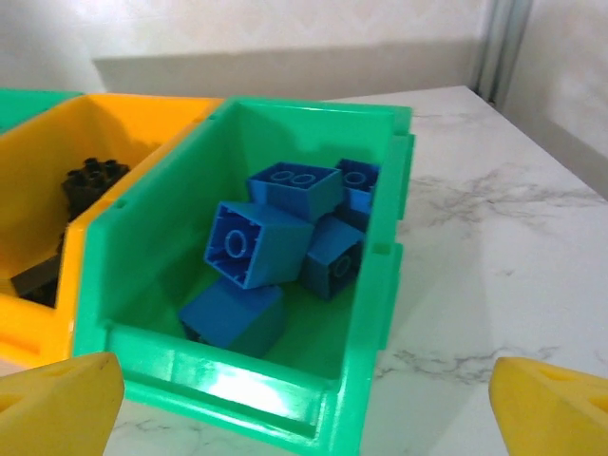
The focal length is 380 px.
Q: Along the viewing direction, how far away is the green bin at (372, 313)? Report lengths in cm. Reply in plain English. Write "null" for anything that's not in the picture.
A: Around 12.6 centimeters.
